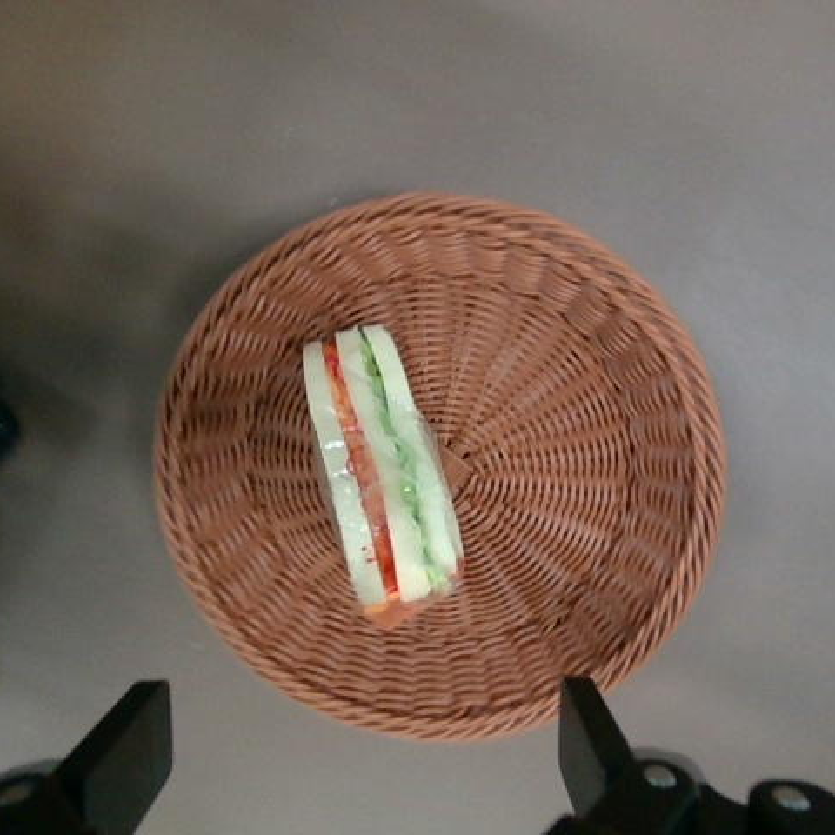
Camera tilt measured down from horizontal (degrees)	77°
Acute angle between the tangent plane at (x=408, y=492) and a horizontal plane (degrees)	46°
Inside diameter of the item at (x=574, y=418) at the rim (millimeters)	271 mm
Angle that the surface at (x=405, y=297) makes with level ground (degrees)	7°
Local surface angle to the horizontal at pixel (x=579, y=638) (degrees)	59°
